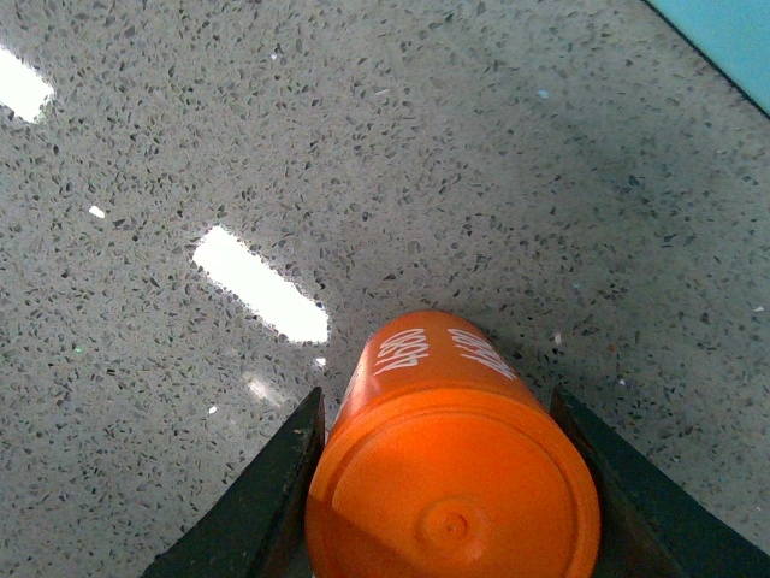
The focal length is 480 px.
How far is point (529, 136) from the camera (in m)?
0.142
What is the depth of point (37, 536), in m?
0.165
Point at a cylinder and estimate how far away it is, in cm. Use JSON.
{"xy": [448, 476], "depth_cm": 6.9}
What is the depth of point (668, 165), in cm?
14.1
